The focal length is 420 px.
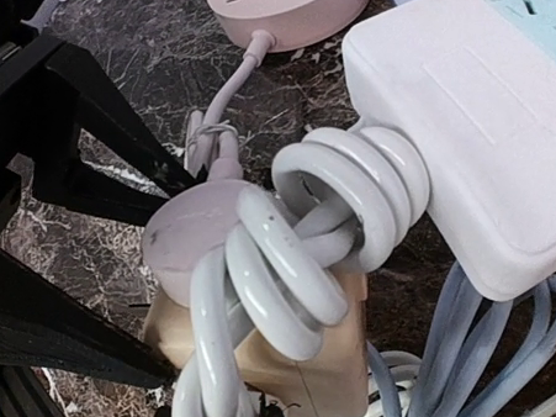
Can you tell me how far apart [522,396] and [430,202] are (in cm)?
12.1

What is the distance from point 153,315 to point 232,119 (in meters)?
0.175

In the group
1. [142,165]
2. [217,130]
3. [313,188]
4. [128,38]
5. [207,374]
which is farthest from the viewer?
[128,38]

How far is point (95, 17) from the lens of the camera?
396 mm

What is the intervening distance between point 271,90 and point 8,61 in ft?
0.558

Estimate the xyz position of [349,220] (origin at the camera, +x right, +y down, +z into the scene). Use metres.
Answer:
(0.015, 0.002, 0.090)

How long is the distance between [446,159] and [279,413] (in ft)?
0.206

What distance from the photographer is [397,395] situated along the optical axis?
0.469ft

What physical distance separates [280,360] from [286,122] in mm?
168

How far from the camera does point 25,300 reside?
0.081 meters

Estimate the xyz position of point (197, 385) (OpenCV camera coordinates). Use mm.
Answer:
(-14, 33, 72)

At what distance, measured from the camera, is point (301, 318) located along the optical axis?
79 mm

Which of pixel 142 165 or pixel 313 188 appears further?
pixel 142 165

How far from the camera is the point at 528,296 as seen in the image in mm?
158

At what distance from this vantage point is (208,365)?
0.072m

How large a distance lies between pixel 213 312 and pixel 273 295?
0.011m

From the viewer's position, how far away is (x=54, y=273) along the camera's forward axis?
1.018 feet

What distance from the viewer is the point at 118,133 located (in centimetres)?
12.5

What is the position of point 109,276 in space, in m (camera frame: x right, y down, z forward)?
(-0.118, 0.048, 0.277)

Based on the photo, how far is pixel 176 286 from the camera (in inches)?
3.97

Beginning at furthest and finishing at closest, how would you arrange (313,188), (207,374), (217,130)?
1. (217,130)
2. (313,188)
3. (207,374)

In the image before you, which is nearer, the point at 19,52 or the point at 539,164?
the point at 539,164

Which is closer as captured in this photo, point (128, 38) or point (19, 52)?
point (19, 52)
